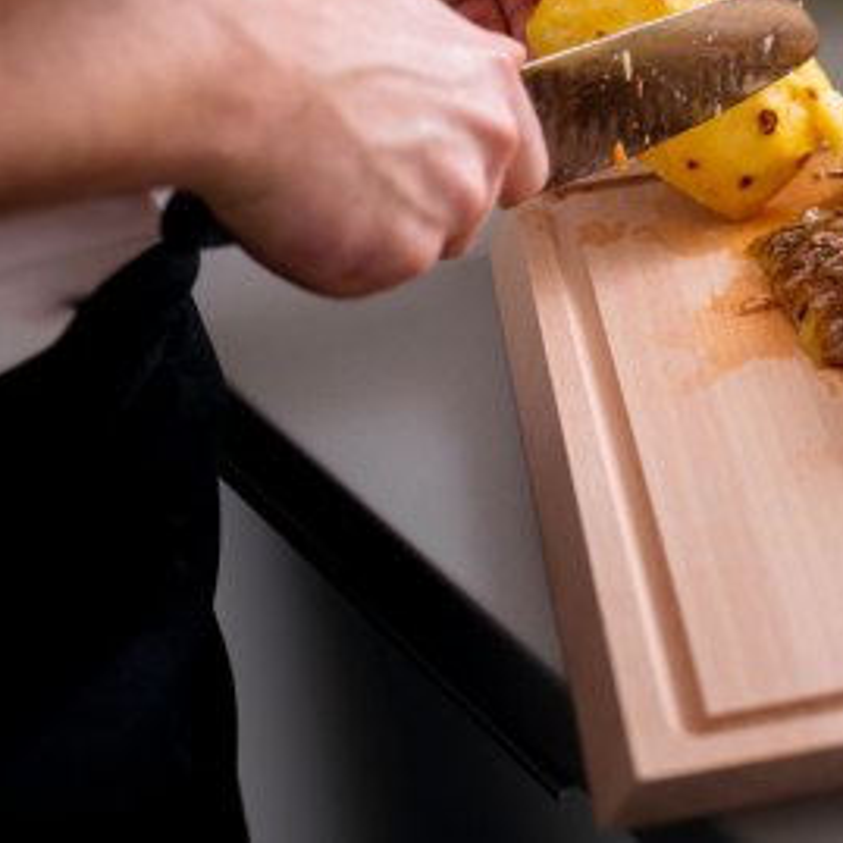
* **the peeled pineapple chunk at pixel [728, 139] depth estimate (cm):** 123.9
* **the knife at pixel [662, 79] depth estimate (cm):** 121.2
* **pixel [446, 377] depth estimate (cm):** 122.0
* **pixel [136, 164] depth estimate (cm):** 100.0
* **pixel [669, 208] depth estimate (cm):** 127.6
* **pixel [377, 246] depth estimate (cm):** 104.3
